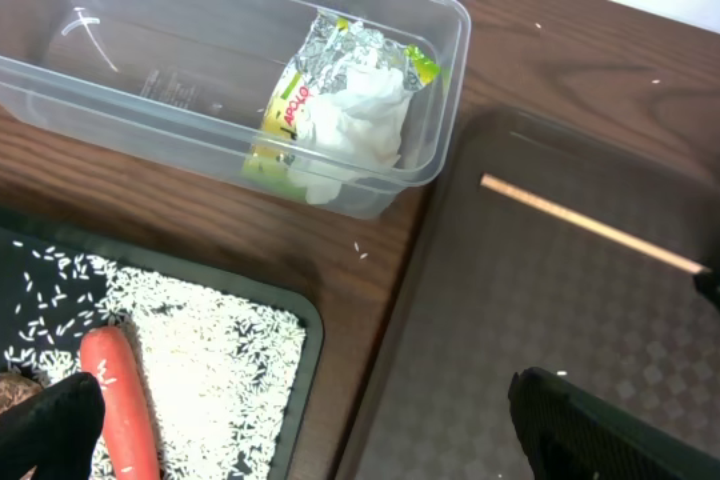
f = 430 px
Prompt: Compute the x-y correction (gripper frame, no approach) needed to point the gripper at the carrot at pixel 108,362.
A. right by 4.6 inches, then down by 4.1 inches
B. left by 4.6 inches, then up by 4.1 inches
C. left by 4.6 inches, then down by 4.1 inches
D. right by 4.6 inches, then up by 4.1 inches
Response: C

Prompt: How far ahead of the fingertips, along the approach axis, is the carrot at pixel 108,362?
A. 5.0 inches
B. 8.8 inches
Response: A

